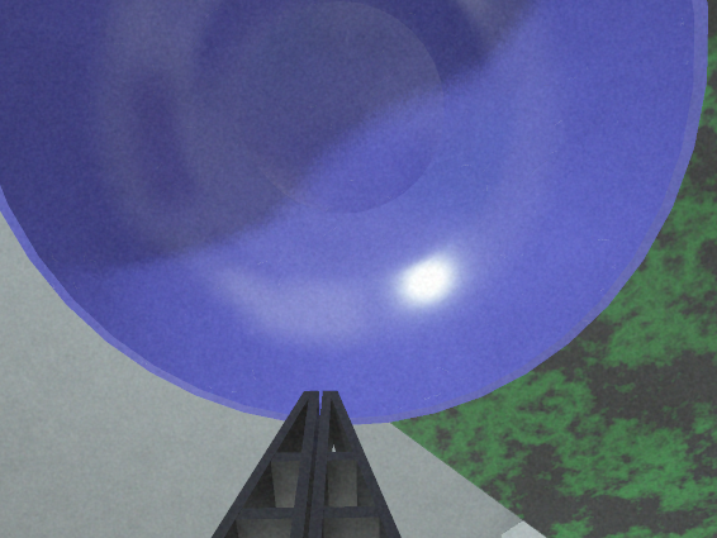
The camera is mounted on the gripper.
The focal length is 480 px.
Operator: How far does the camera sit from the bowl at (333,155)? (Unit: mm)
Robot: 176
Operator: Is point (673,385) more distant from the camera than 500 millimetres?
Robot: no
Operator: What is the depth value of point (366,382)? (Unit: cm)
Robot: 16.7
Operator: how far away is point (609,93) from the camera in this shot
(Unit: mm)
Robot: 135
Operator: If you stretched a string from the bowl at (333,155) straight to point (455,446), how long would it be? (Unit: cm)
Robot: 15.7
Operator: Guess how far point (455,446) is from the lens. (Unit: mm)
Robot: 242
